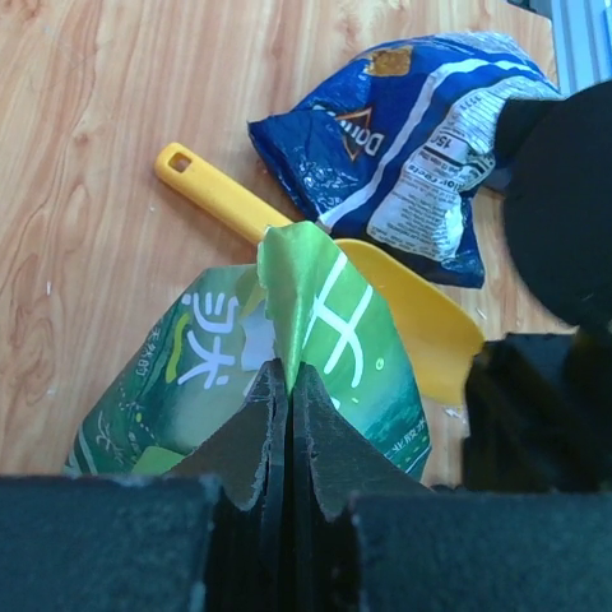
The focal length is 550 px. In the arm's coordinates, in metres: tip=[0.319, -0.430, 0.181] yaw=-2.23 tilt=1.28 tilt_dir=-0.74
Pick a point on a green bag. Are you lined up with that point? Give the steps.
Green bag: at (293, 309)
Where the gripper would land if lowered vertically: (289, 375)
Gap right in the picture ≈ -0.004 m
Gap up in the picture ≈ 0.011 m
Picture right, in the arm's axes = (cos(yaw), sin(yaw)) = (cos(-2.23), sin(-2.23)) = (-0.612, -0.790)
Picture up, in the arm's axes = (-sin(yaw), cos(yaw)) = (0.790, -0.612)
Move = gap right · picture right + gap up · picture up = -0.004 · (-0.612, -0.790) + 0.011 · (0.790, -0.612) = (0.011, -0.004) m
New position = tip + move = (0.319, -0.430) + (0.011, -0.004) = (0.330, -0.434) m
Length of the move = √(0.011² + (-0.004)²) = 0.012 m
Lined up (within 0.02 m)? 0.012 < 0.02, so yes
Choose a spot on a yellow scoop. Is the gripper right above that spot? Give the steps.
Yellow scoop: at (436, 328)
Where the gripper would land if lowered vertically: (289, 375)
Gap right in the picture ≈ 0.120 m
Gap up in the picture ≈ 0.069 m
Picture right, in the arm's axes = (cos(yaw), sin(yaw)) = (cos(-2.23), sin(-2.23)) = (-0.612, -0.790)
Picture up, in the arm's axes = (-sin(yaw), cos(yaw)) = (0.790, -0.612)
Move = gap right · picture right + gap up · picture up = 0.120 · (-0.612, -0.790) + 0.069 · (0.790, -0.612) = (-0.019, -0.137) m
New position = tip + move = (0.319, -0.430) + (-0.019, -0.137) = (0.300, -0.567) m
Length of the move = √((-0.019)² + (-0.137)²) = 0.138 m
Lined up (within 0.02 m)? 0.138 ≥ 0.02, so no
